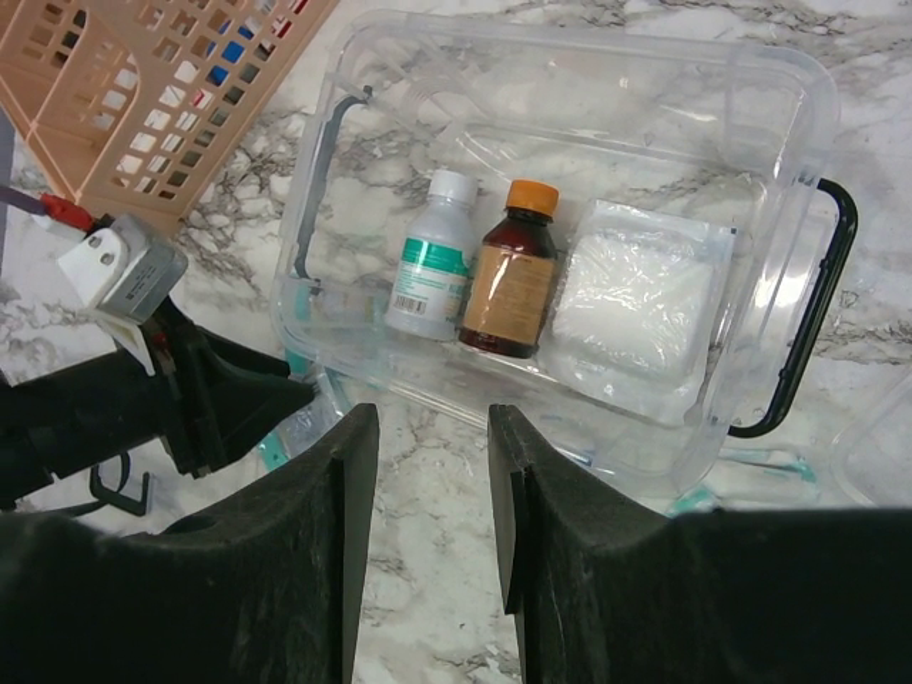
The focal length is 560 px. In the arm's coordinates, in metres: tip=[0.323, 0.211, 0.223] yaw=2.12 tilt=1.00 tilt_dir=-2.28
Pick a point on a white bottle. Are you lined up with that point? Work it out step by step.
White bottle: pixel (432, 257)
Spot straight below the gripper: (592, 388)
Error right in the picture ≈ -0.081 m
Error up in the picture ≈ 0.078 m
Picture right, in the arm's axes = (cos(yaw), sin(yaw)) = (cos(2.12), sin(2.12)) = (-0.522, 0.853)
Picture up, in the arm's axes = (-sin(yaw), cos(yaw)) = (-0.853, -0.522)
Move = error right × picture right + error up × picture up = -0.081 × (-0.522, 0.853) + 0.078 × (-0.853, -0.522) = (-0.024, -0.110) m
Target = tip + move = (0.323, 0.211) + (-0.024, -0.110) = (0.299, 0.101) m
Distance to move = √((-0.024)² + (-0.110)²) = 0.113 m
Lined up (within 0.02 m)? 0.113 ≥ 0.02, so no
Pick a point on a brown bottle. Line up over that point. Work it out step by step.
Brown bottle: pixel (512, 271)
Spot straight below the gripper: (592, 388)
Error right in the picture ≈ -0.034 m
Error up in the picture ≈ 0.065 m
Picture right, in the arm's axes = (cos(yaw), sin(yaw)) = (cos(2.12), sin(2.12)) = (-0.522, 0.853)
Picture up, in the arm's axes = (-sin(yaw), cos(yaw)) = (-0.853, -0.522)
Move = error right × picture right + error up × picture up = -0.034 × (-0.522, 0.853) + 0.065 × (-0.853, -0.522) = (-0.038, -0.063) m
Target = tip + move = (0.323, 0.211) + (-0.038, -0.063) = (0.285, 0.148) m
Distance to move = √((-0.038)² + (-0.063)²) = 0.074 m
Lined up already (within 0.02 m)? 0.074 ≥ 0.02, so no
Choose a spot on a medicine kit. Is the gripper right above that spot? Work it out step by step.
Medicine kit: pixel (800, 100)
Spot straight below the gripper: (592, 388)
Error right in the picture ≈ 0.097 m
Error up in the picture ≈ 0.101 m
Picture right, in the arm's axes = (cos(yaw), sin(yaw)) = (cos(2.12), sin(2.12)) = (-0.522, 0.853)
Picture up, in the arm's axes = (-sin(yaw), cos(yaw)) = (-0.853, -0.522)
Move = error right × picture right + error up × picture up = 0.097 × (-0.522, 0.853) + 0.101 × (-0.853, -0.522) = (-0.137, 0.030) m
Target = tip + move = (0.323, 0.211) + (-0.137, 0.030) = (0.186, 0.241) m
Distance to move = √((-0.137)² + 0.030²) = 0.140 m
Lined up (within 0.02 m)? 0.140 ≥ 0.02, so no
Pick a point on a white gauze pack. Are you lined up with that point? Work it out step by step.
White gauze pack: pixel (637, 299)
Spot straight below the gripper: (592, 388)
Error right in the picture ≈ 0.029 m
Error up in the picture ≈ 0.049 m
Picture right, in the arm's axes = (cos(yaw), sin(yaw)) = (cos(2.12), sin(2.12)) = (-0.522, 0.853)
Picture up, in the arm's axes = (-sin(yaw), cos(yaw)) = (-0.853, -0.522)
Move = error right × picture right + error up × picture up = 0.029 × (-0.522, 0.853) + 0.049 × (-0.853, -0.522) = (-0.057, -0.001) m
Target = tip + move = (0.323, 0.211) + (-0.057, -0.001) = (0.266, 0.210) m
Distance to move = √((-0.057)² + (-0.001)²) = 0.057 m
Lined up (within 0.02 m)? 0.057 ≥ 0.02, so no
